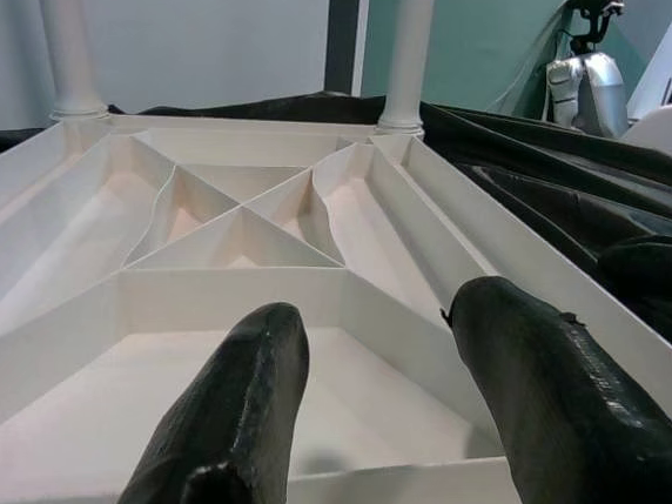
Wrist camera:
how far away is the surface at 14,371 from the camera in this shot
16.0cm
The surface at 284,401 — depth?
7.8cm
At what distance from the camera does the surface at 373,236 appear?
31.5cm
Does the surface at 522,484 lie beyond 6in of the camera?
no
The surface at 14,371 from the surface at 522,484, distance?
16.3cm
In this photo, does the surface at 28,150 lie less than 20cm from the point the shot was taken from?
no
